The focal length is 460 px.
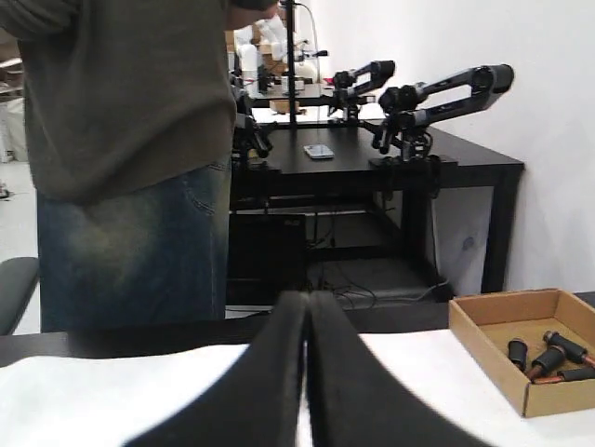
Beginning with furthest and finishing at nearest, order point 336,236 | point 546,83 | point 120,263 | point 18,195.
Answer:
point 18,195
point 336,236
point 546,83
point 120,263

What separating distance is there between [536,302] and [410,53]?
6.270 feet

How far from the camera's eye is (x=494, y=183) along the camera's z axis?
1437 millimetres

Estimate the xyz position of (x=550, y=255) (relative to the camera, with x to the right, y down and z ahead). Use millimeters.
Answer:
(733, 151, 1344)

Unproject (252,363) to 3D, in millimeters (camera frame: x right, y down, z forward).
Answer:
(-8, 28, 81)

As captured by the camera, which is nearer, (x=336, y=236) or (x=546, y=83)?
(x=546, y=83)

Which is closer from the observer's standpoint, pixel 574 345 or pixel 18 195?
pixel 574 345

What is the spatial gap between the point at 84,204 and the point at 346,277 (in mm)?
1725

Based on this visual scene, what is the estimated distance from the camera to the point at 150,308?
0.681 meters

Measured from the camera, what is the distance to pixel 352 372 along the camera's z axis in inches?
3.11

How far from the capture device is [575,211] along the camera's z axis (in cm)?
122.6

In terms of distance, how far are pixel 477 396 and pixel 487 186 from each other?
3.904 feet

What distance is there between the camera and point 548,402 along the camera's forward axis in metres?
0.438

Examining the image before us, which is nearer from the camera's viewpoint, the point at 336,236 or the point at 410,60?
the point at 410,60

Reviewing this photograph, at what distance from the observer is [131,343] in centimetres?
56.4

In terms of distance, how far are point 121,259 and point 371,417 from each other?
63.9cm

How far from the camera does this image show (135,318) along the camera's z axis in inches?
26.69

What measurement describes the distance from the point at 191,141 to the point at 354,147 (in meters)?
1.091

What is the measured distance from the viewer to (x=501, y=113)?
1.538m

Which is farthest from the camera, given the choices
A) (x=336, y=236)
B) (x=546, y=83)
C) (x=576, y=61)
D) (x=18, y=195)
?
(x=18, y=195)

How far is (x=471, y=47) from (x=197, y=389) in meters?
1.610

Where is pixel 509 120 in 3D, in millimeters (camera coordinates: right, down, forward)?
(683, -268, 1493)

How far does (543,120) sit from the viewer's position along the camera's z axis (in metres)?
1.328
